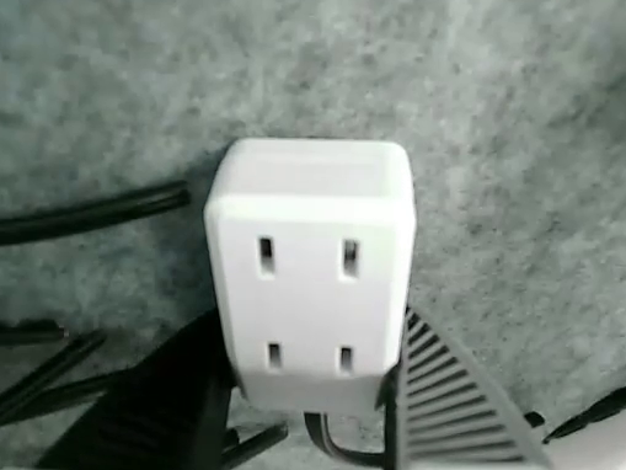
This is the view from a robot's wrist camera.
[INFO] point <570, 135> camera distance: 111 millimetres
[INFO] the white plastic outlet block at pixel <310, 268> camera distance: 89 millimetres
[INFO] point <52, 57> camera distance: 76 millimetres
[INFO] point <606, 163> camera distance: 119 millimetres
